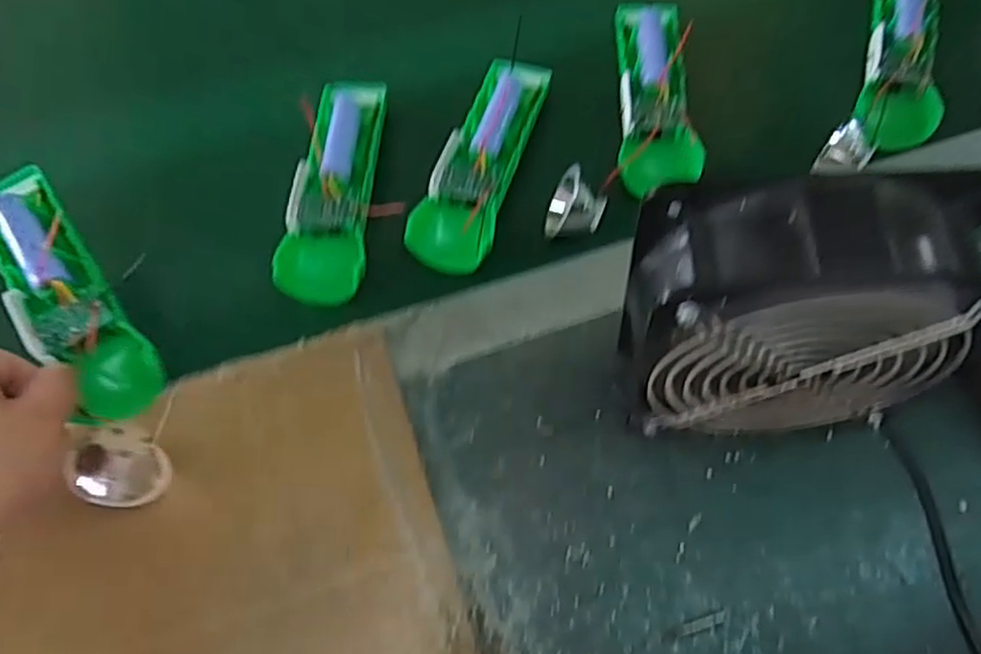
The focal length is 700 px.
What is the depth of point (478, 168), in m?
0.438
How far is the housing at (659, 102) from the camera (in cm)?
45.5
